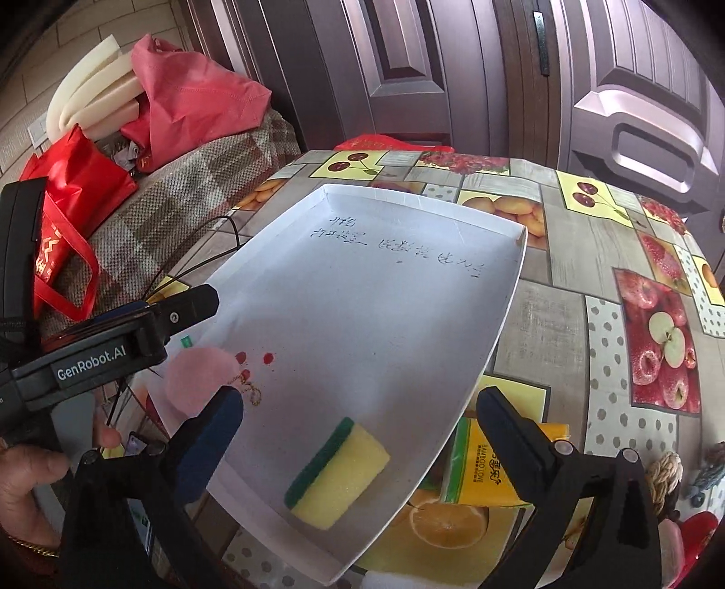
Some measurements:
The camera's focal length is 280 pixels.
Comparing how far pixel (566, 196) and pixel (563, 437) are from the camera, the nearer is pixel (563, 437).
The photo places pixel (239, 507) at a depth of 12.5 centimetres.
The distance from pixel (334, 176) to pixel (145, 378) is 40.5 centimetres.
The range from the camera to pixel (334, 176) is 43.5 centimetres.
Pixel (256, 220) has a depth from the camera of 39.7 centimetres.
